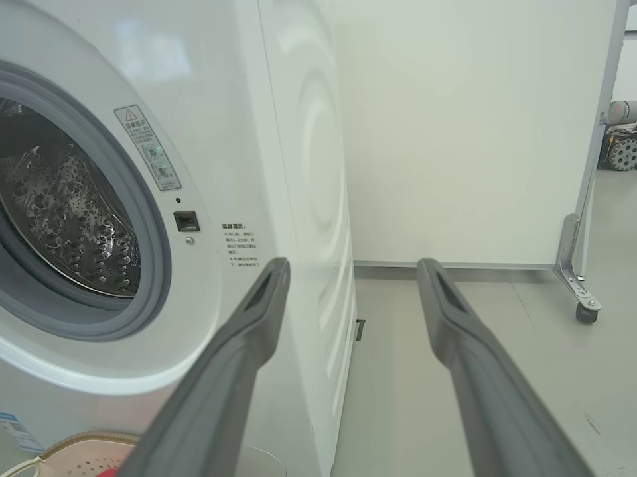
<question>In this picture, how far from the camera is the point at (363, 272)? [cm] Digits only.</question>
<answer>116.5</answer>
<question>What's the camera's distance to the point at (165, 300)? [cm] Digits only.</question>
<answer>39.8</answer>
<question>Using depth, how far is the point at (592, 358) from the point at (320, 394)? [cm] Digits only.</question>
<answer>68.0</answer>
